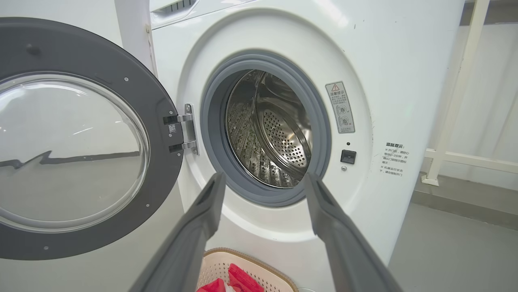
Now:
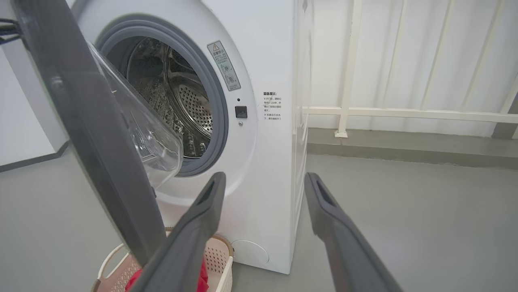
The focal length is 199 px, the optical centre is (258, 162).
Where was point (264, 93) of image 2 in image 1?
[387, 144]
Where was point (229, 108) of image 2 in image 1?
[334, 150]
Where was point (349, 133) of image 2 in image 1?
[441, 181]
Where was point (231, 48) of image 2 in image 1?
[354, 91]
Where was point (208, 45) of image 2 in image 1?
[326, 85]
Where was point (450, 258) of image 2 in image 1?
out of view
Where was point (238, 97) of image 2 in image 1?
[348, 141]
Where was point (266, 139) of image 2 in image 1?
[376, 193]
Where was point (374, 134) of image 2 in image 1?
[474, 187]
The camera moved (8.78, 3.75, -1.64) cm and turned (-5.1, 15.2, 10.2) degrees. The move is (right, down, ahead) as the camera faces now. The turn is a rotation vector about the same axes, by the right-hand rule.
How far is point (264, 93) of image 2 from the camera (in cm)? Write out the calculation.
In image 1: (387, 144)
Lens distortion: small
Corrected for the turn = (387, 144) rotated by (5.1, -15.2, -10.2) degrees = (317, 113)
Parallax in x = 317 − 264 = 53 px
Pixels from centre = 317 − 258 = 59 px
Depth = (focal length × move right − pixels from centre × move ahead) ÷ parallax = (199 × 8.78 − 59 × (-1.64)) ÷ 53 = (1747.22 − (-96.76)) ÷ 53 = 1843.98 ÷ 53 = 34.8 cm
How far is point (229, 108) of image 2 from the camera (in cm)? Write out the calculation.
In image 1: (334, 150)
Lens distortion: small
Corrected for the turn = (334, 150) rotated by (5.1, -15.2, -10.2) degrees = (274, 125)
Parallax in x = 274 − 229 = 45 px
Pixels from centre = 274 − 258 = 16 px
Depth = (focal length × move right − pixels from centre × move ahead) ÷ parallax = (199 × 8.78 − 16 × (-1.64)) ÷ 45 = (1747.22 − (-26.24)) ÷ 45 = 1773.46 ÷ 45 = 39.4 cm
